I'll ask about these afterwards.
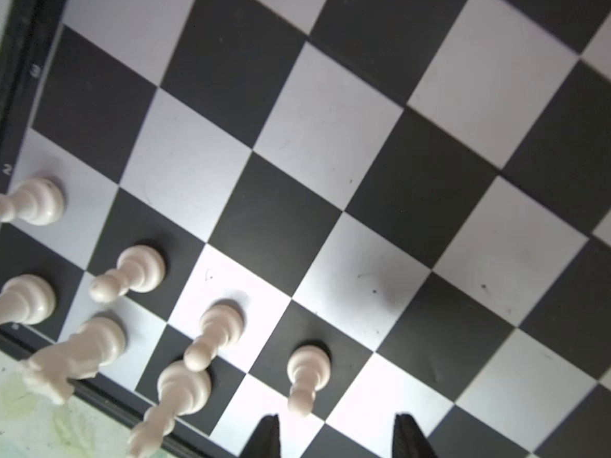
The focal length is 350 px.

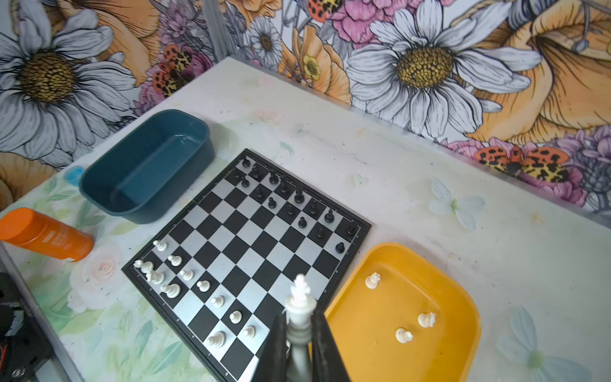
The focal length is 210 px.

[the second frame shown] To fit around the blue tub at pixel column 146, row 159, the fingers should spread 178 mm.
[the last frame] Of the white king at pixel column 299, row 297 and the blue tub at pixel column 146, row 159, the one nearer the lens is the white king.
